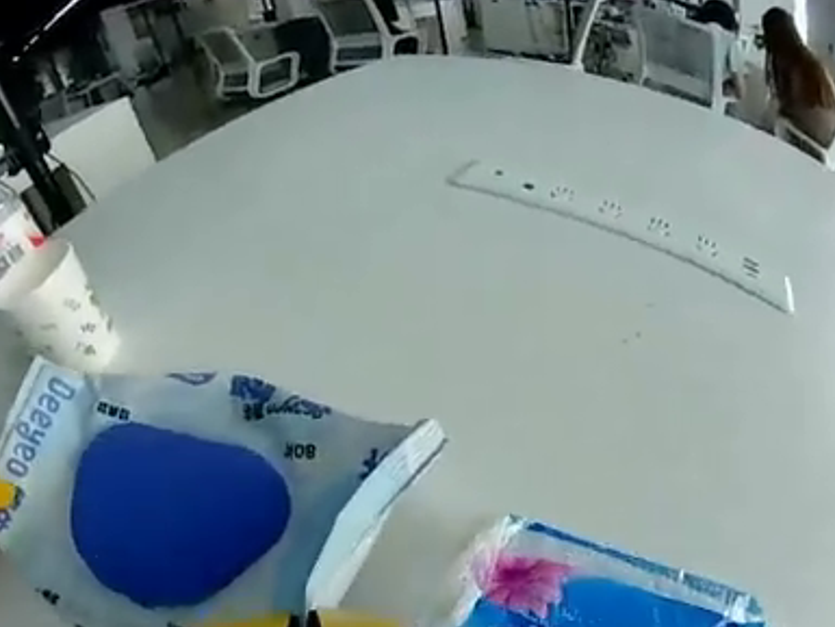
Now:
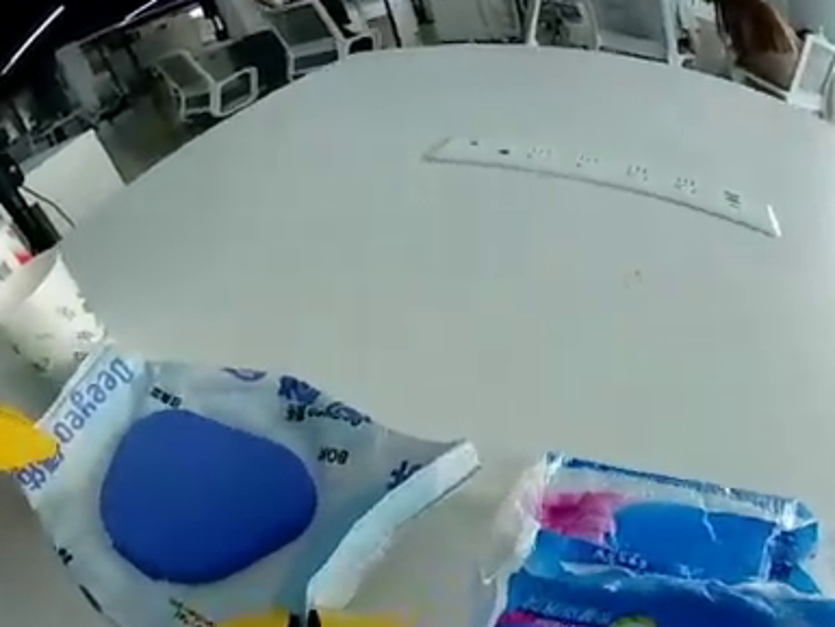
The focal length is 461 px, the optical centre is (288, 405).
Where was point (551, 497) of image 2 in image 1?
[506, 559]
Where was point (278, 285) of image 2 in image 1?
[282, 298]
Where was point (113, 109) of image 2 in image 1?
[152, 76]
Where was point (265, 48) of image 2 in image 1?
[310, 35]
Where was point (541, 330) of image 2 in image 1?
[529, 385]
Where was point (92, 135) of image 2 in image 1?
[126, 103]
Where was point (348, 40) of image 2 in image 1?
[394, 37]
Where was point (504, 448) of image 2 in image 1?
[471, 502]
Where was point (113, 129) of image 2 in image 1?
[150, 96]
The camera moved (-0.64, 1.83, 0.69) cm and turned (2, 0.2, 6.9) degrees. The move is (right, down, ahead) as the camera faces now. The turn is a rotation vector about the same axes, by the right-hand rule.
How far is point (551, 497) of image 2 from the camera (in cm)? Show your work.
Same point in image 1: (506, 559)
Lens distortion: too large to triangulate
Depth: about 13.6 cm
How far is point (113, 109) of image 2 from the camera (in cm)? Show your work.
Same point in image 1: (152, 76)
Lens distortion: too large to triangulate
Depth: about 383.8 cm
